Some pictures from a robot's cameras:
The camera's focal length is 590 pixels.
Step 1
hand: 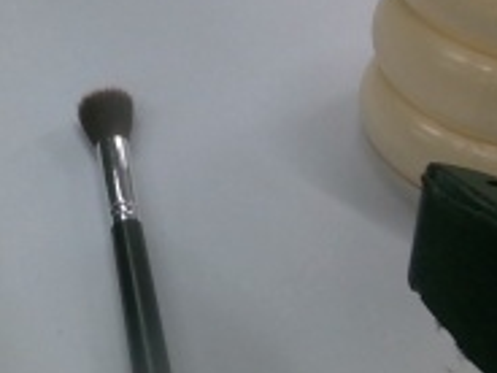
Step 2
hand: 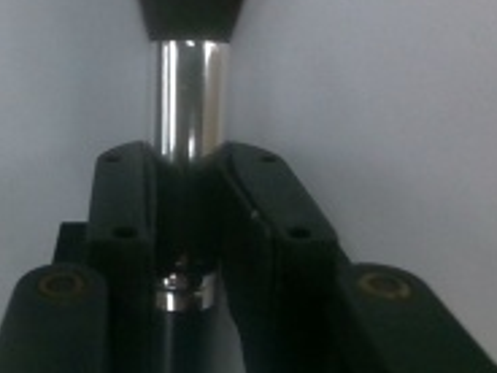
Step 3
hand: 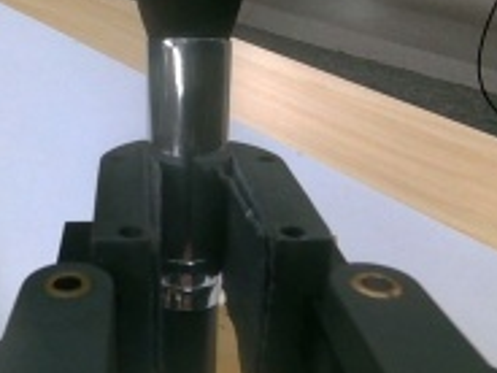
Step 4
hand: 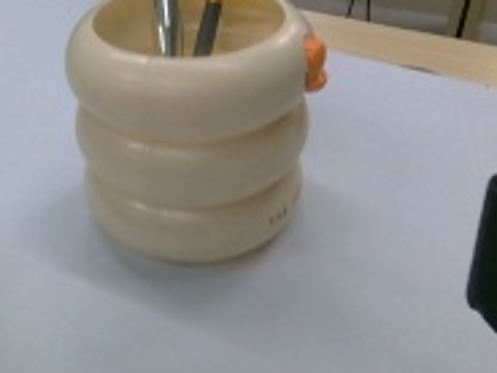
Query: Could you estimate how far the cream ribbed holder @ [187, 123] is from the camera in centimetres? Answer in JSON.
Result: {"result_cm": 20.8}
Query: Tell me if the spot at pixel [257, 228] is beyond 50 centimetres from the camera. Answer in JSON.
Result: {"result": false}
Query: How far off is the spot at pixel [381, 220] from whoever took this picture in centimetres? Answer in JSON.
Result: {"result_cm": 29.1}
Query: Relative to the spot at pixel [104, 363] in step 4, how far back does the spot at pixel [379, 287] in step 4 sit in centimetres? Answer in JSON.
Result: {"result_cm": 3.9}
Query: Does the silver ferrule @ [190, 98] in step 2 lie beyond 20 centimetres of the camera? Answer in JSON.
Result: {"result": false}
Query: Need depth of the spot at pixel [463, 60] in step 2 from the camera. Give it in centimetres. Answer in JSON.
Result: {"result_cm": 10.8}
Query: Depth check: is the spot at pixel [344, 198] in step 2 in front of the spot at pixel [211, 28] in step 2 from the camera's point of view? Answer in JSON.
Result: {"result": false}
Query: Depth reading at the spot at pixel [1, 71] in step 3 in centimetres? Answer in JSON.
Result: {"result_cm": 40.0}
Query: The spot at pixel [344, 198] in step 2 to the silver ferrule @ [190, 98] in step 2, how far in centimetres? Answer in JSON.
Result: {"result_cm": 4.0}
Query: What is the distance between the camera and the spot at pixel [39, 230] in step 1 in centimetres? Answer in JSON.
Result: {"result_cm": 21.9}
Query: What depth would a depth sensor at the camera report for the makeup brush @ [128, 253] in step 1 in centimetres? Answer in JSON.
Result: {"result_cm": 20.2}
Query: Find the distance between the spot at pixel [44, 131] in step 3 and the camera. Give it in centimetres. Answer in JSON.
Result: {"result_cm": 35.2}
